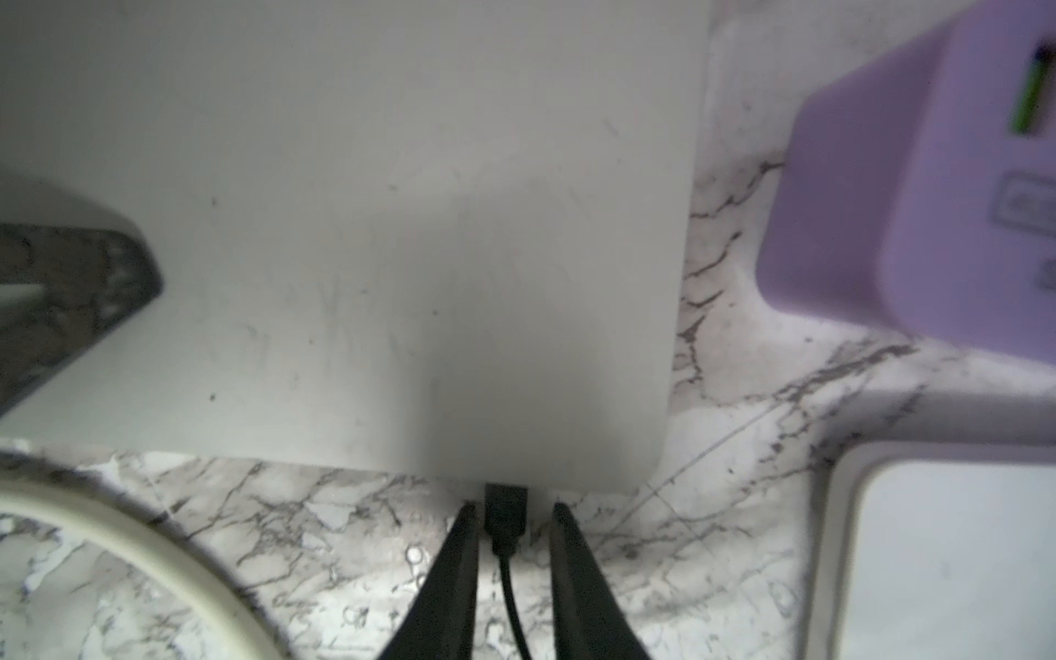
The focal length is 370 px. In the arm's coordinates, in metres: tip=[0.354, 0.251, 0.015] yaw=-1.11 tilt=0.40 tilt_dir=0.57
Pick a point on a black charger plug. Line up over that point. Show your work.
Black charger plug: at (506, 522)
Where the gripper would land: (519, 533)
Error right in the image: about -0.002 m
Error up in the image: about 0.004 m
Image right, in the arm's axes = (cos(yaw), sin(yaw)) = (cos(-1.11), sin(-1.11)) = (0.445, -0.896)
Image up, in the arm's axes = (-sin(yaw), cos(yaw)) = (0.896, 0.445)
Move = error right * image right + error up * image up = -0.002 * (0.445, -0.896) + 0.004 * (0.896, 0.445) = (0.003, 0.004) m
Target = tip + move = (0.354, 0.251) + (0.003, 0.004) = (0.357, 0.255) m
Distance to move = sqrt(0.003^2 + 0.004^2) = 0.005 m
Already lined up (within 0.02 m)? 0.005 < 0.02, so yes
